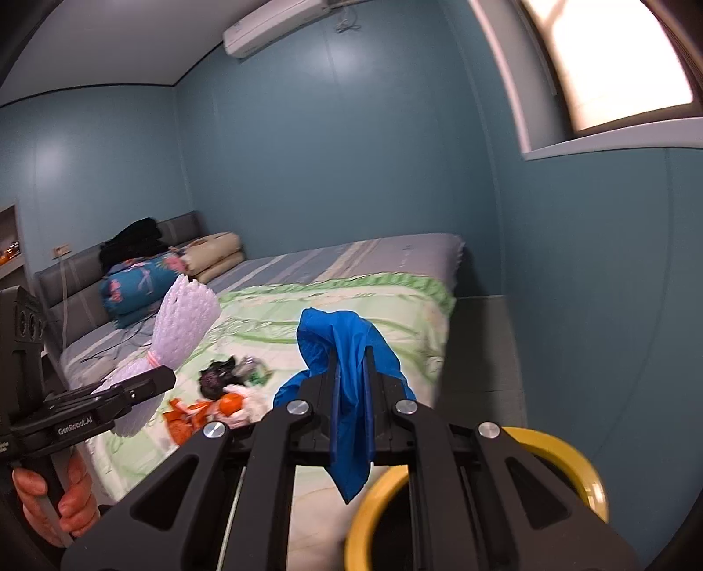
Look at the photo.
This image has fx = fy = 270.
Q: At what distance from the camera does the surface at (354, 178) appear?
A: About 1.71 meters
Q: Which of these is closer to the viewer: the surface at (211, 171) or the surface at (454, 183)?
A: The surface at (454, 183)
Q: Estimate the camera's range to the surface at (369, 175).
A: About 1.67 meters
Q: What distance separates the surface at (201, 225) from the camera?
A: About 2.45 meters
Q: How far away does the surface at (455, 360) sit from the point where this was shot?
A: About 1.19 meters
